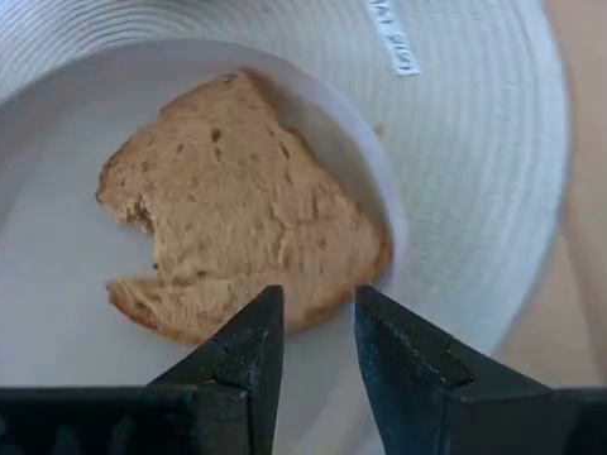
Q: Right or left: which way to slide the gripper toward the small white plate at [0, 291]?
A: left
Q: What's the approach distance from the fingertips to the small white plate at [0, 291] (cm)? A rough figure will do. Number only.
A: 4
